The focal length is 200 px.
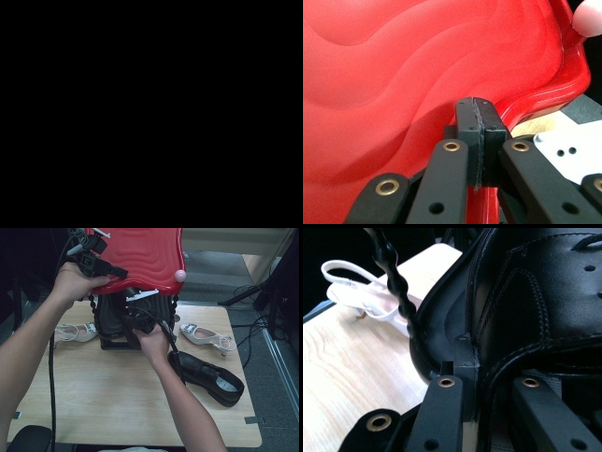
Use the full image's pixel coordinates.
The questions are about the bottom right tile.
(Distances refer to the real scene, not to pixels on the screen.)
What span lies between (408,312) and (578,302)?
0.137 meters

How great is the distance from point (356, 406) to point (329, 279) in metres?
0.188

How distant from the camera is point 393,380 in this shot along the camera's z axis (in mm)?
309

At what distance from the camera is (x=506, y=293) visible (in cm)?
10.5

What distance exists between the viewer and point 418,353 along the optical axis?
206 mm

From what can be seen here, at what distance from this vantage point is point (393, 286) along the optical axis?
0.155 metres

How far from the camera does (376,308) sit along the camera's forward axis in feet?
1.031

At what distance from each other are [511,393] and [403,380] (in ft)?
0.830

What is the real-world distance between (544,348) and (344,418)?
299 millimetres

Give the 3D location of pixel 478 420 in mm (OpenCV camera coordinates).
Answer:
(11, 34, 84)

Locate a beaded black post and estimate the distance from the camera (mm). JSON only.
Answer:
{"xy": [397, 293], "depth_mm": 162}

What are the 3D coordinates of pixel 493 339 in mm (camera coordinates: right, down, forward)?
(19, 0, 92)

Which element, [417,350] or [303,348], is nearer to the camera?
[417,350]

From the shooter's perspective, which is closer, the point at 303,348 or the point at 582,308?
the point at 582,308

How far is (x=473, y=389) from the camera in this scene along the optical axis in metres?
0.086

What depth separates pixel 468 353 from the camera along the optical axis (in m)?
0.094

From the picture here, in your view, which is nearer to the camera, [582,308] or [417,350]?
[582,308]

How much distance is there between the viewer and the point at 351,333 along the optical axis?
1.207ft
